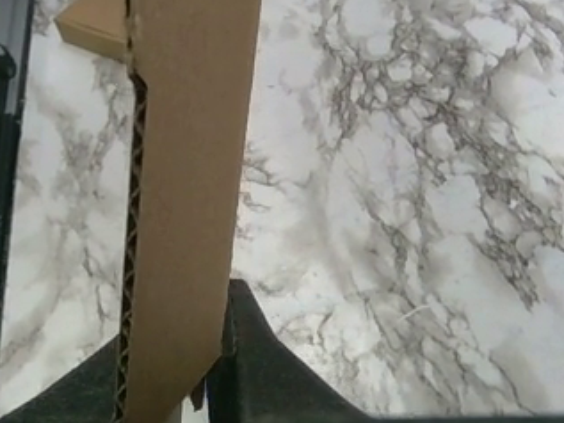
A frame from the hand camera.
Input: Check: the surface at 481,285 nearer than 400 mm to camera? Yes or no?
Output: no
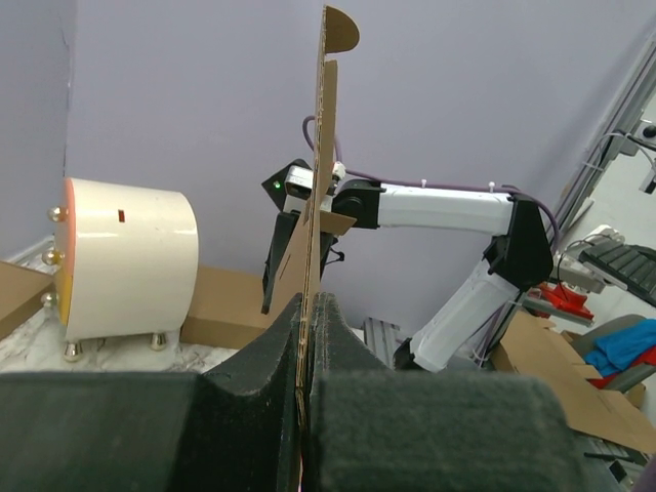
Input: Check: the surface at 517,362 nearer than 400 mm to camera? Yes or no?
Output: no
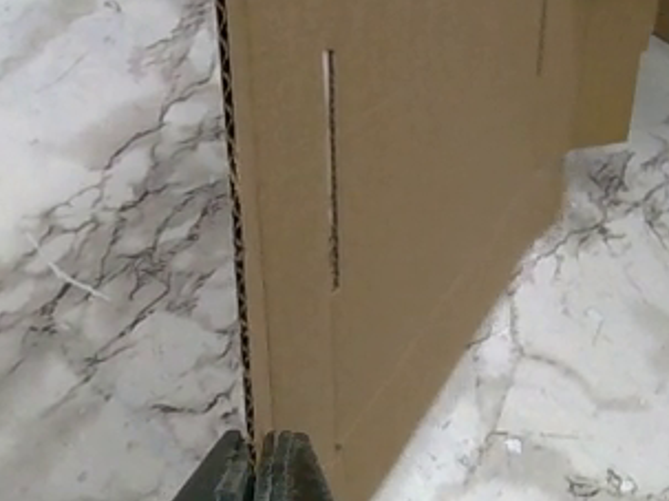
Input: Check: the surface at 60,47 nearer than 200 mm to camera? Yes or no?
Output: no
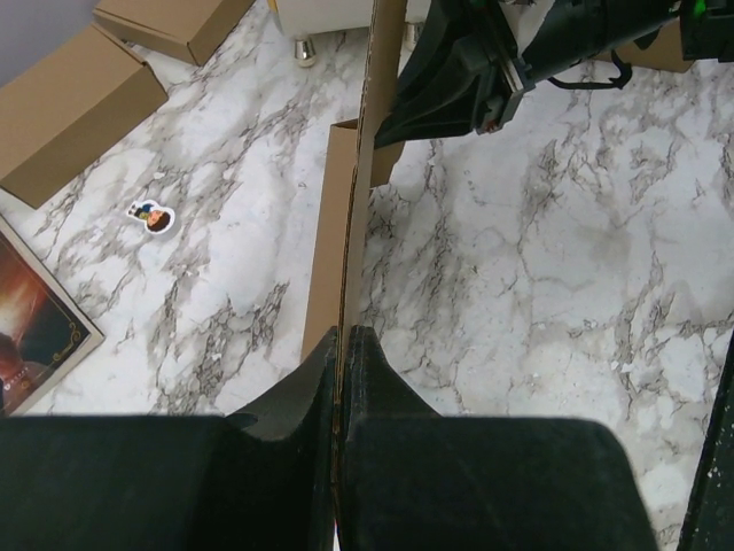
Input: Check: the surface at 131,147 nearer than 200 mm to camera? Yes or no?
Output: no
